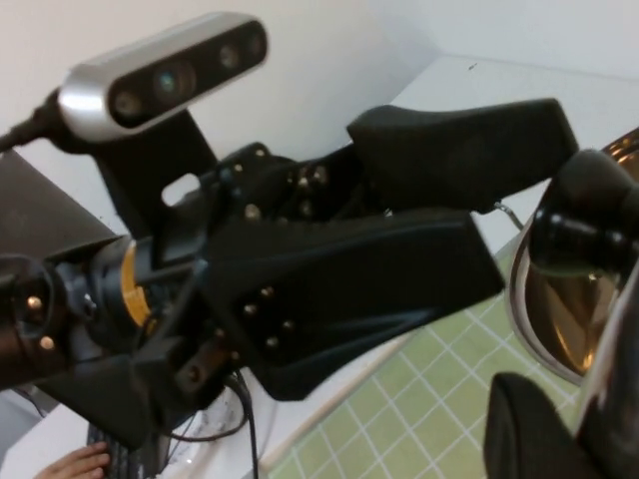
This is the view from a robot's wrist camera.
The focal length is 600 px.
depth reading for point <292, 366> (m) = 0.162
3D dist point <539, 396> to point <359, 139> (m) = 0.116
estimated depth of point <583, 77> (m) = 0.781
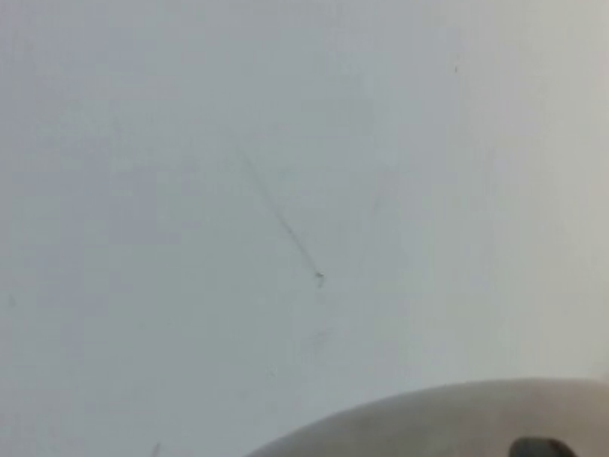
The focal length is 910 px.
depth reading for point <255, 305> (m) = 0.548
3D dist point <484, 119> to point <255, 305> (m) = 0.191
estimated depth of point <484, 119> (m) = 0.587
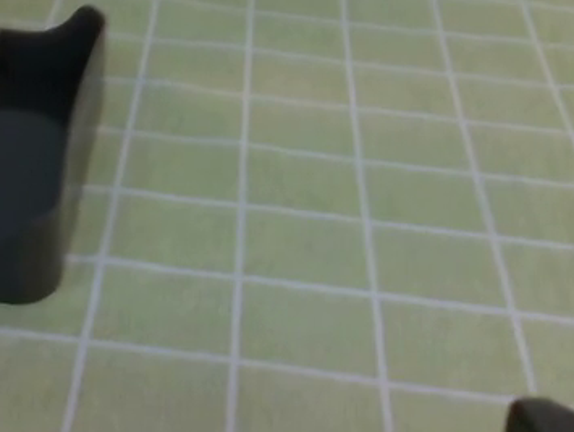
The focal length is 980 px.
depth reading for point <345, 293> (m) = 0.360
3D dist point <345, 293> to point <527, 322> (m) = 0.066
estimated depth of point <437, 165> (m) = 0.428
